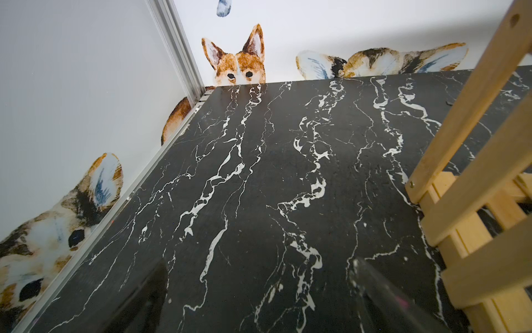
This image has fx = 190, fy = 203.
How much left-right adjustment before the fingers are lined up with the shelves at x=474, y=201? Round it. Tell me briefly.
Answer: 13 cm to the right.
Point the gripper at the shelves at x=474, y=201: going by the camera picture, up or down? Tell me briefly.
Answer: Up, as the camera sees it.
